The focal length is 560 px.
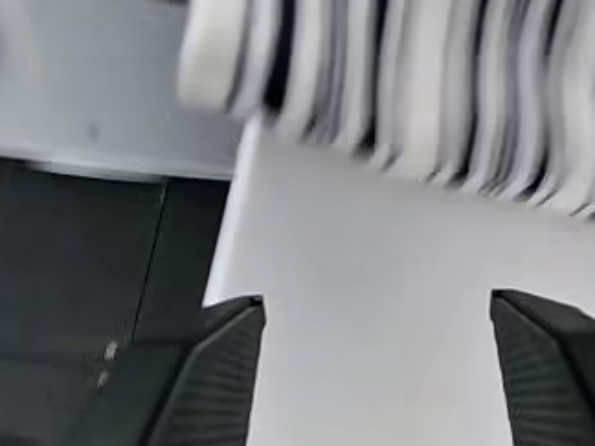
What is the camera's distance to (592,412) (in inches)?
2.27

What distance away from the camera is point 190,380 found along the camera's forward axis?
2.77 inches

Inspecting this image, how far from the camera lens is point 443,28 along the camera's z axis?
101 mm

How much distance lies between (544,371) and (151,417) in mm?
50

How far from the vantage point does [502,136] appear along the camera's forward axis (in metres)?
0.11

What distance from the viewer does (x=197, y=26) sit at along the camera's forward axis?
9.4cm

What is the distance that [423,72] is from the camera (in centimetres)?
10.2

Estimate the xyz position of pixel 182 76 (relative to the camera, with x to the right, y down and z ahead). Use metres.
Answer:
(-0.018, -0.024, 0.097)

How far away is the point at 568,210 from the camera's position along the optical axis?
0.11 metres

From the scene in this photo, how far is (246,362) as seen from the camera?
0.324 ft

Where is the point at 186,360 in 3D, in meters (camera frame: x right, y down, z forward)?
(-0.013, 0.017, 0.072)
